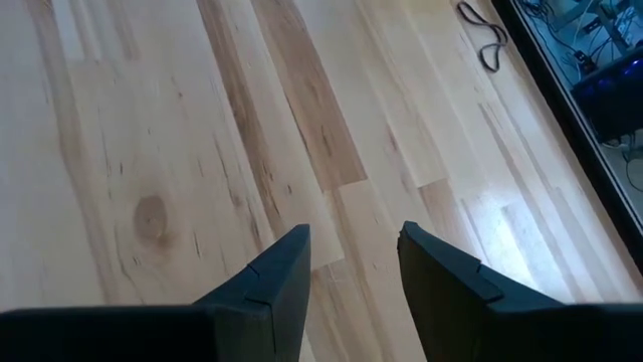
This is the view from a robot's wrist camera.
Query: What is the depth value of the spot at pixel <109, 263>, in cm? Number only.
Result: 16.8
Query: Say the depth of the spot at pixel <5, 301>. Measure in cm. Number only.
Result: 14.7
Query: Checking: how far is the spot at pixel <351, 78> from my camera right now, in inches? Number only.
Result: 11.3
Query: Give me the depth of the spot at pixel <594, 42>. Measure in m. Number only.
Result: 2.650
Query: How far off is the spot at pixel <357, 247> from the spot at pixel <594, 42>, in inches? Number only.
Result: 136.0
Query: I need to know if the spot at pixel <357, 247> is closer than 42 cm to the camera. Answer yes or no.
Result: yes
